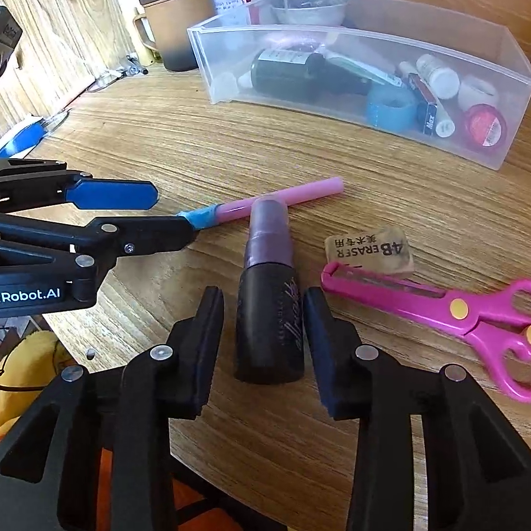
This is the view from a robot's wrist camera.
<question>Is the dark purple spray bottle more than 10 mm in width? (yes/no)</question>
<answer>Yes.</answer>
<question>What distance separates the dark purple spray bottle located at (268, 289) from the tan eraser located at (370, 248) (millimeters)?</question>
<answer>My estimate is 54 mm.</answer>
